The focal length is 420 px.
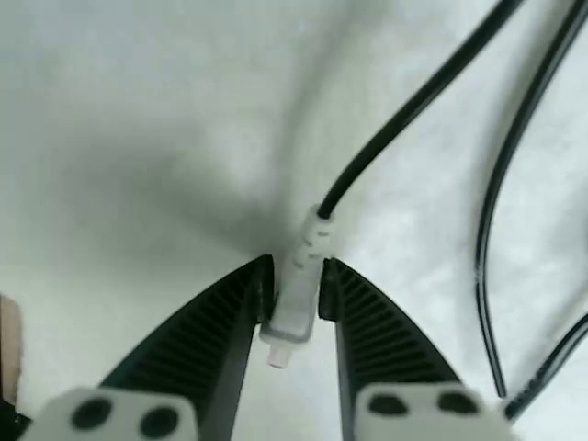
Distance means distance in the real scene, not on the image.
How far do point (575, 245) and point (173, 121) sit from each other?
4.83 inches

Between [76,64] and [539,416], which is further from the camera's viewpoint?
[539,416]

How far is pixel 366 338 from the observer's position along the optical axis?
0.095m

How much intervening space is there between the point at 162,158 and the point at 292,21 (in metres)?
0.050

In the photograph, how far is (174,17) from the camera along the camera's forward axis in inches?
3.87

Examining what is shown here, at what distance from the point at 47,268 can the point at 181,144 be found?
0.214 ft

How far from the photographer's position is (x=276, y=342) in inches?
4.95

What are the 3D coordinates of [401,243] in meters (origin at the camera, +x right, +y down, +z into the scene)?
(0.035, 0.009, 0.128)

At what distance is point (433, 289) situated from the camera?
135mm

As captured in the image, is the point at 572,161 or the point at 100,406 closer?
the point at 100,406

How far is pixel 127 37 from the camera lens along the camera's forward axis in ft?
0.329

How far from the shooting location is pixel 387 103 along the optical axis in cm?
10.7

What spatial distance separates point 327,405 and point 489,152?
0.366ft

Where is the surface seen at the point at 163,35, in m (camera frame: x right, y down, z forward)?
(-0.030, -0.043, 0.100)

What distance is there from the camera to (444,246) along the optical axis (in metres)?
0.128

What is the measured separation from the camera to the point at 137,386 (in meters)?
0.082

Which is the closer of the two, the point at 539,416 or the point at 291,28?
the point at 291,28
